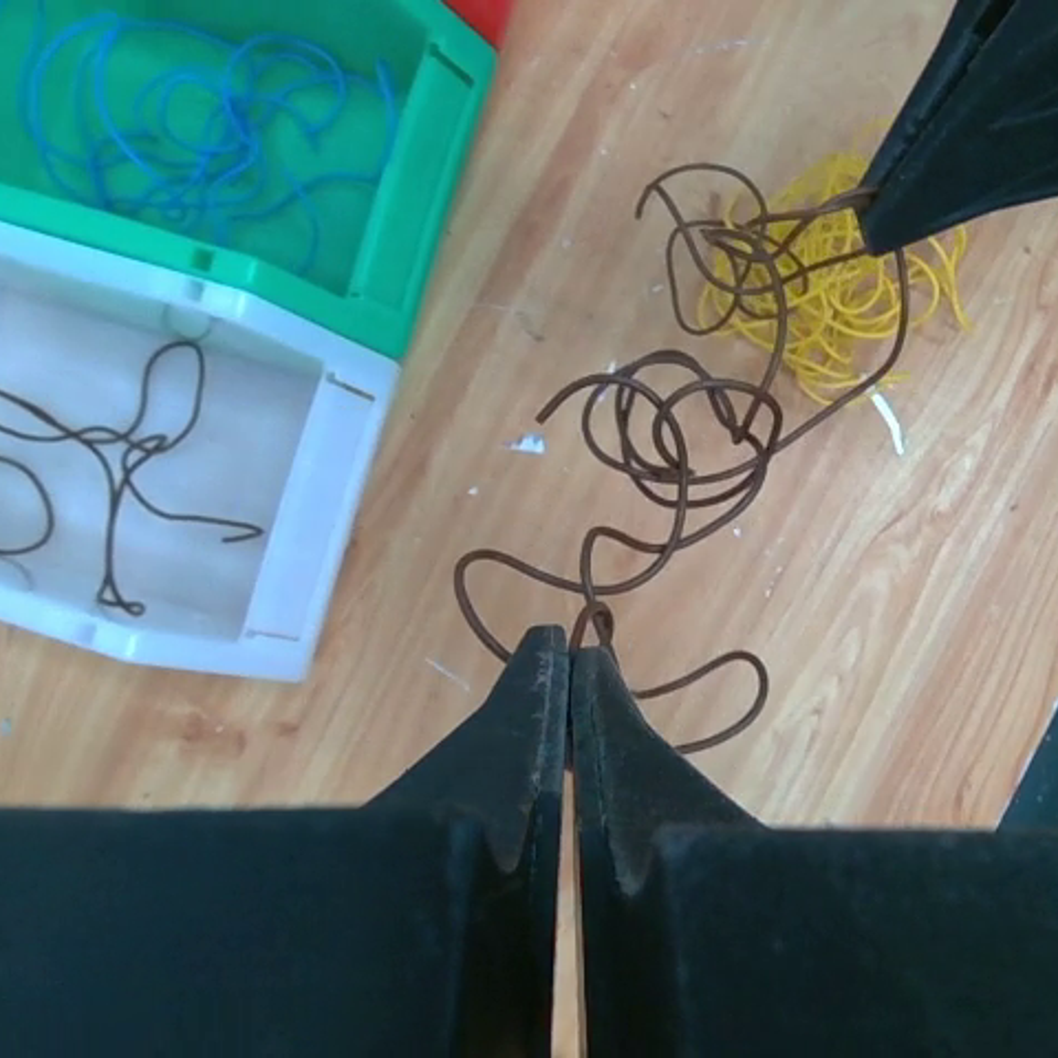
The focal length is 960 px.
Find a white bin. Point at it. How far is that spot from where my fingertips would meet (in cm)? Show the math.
Where the fingertips would meet: pixel (570, 657), depth ~ 14.9 cm
White bin: pixel (47, 314), depth ~ 37.4 cm
Forward = object depth - fingertip depth = 37.4 - 14.9 = 22.5 cm
Right of the fingertips ~ -20.8 cm
Down from the fingertips ~ -10.7 cm
Total distance = sqrt(forward**2 + right**2 + down**2) = sqrt(22.5**2 + (-20.8)**2 + (-10.7)**2) = 32.5 cm
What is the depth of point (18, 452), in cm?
37.2
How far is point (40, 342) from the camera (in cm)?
37.3
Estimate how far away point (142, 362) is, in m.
0.373
